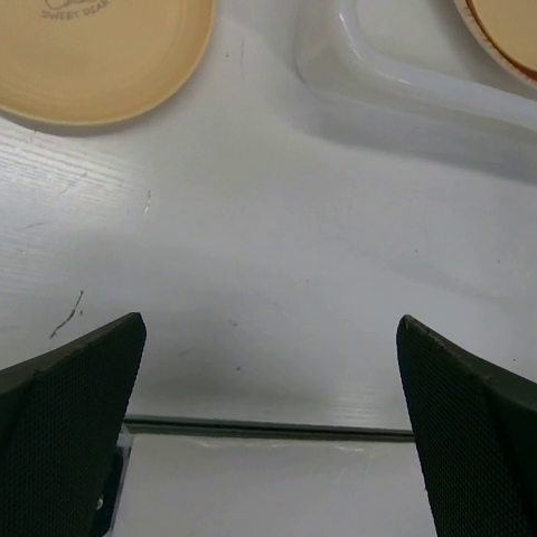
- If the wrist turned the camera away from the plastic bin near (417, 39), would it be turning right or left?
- Left
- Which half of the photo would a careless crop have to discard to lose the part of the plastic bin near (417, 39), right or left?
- Right
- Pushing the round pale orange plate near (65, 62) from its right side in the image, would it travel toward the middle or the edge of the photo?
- The edge
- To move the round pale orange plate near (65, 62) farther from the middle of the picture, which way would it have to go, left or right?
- Left
